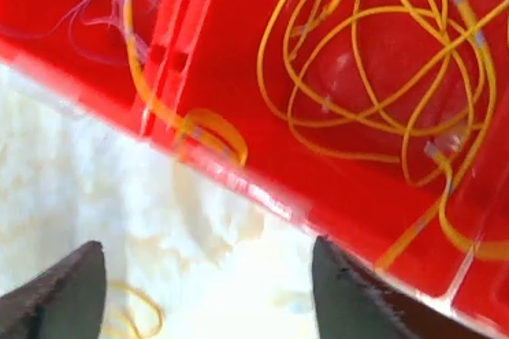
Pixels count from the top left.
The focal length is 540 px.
Operator: what is distance of the red plastic bin @ column 357, row 201 to the camera
In inches, please.
Robot: About 7.3 in.
Operator: Figure out whether the red plastic bin @ column 357, row 201 lies left or right of the hand.
Robot: Right for the red plastic bin @ column 357, row 201.
